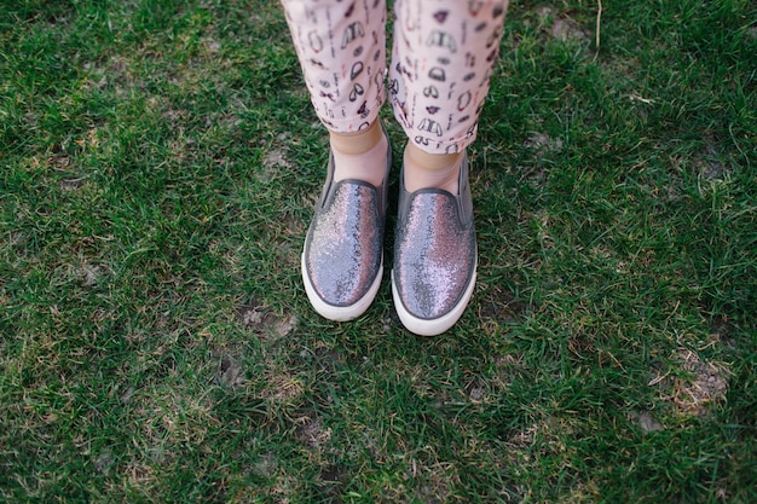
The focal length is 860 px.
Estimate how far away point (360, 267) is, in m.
1.002
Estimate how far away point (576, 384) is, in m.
0.988
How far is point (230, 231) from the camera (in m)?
1.098
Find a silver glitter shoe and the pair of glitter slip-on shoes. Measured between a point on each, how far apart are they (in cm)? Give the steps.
Silver glitter shoe: at (433, 256), depth ≈ 99.7 cm
Pair of glitter slip-on shoes: at (416, 252), depth ≈ 100.0 cm
Gap across the image ≈ 2.0 cm
Depth gap = 100.0 - 99.7 = 0.3 cm
Distance = sqrt(gap across the image^2 + depth gap^2) = sqrt(2.0^2 + 0.3^2) = 2.0 cm
